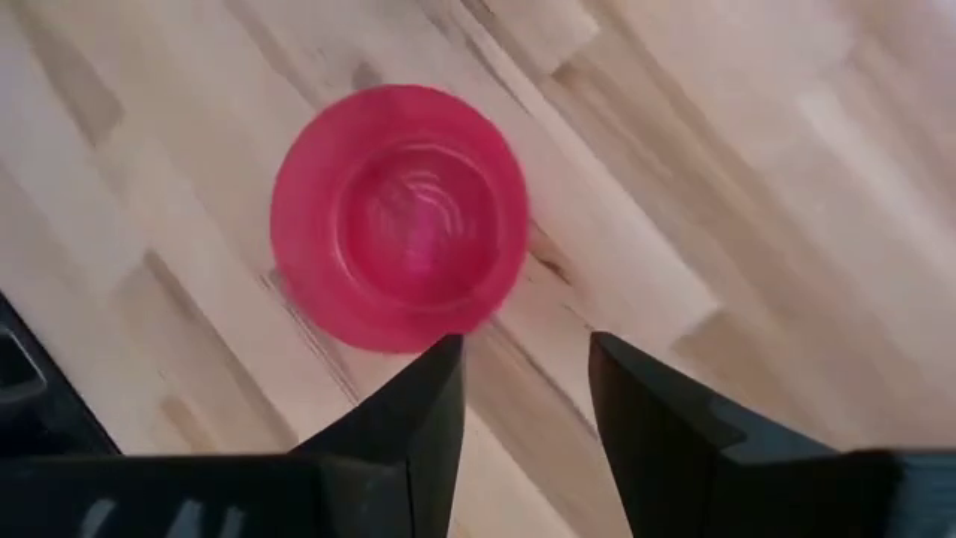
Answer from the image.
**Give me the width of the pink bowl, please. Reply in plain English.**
5.5 inches wide.

